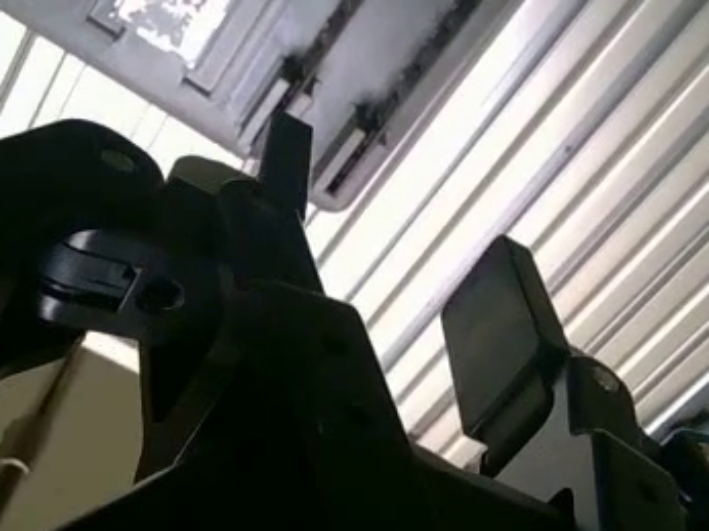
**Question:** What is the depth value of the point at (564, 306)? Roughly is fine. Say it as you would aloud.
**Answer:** Thirty-nine centimetres.

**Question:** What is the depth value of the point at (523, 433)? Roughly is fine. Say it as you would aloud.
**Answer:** Twelve centimetres.

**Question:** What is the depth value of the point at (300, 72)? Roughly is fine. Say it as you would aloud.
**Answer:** Thirty-two centimetres.

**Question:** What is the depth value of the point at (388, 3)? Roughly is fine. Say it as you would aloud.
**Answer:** Thirty-one centimetres.

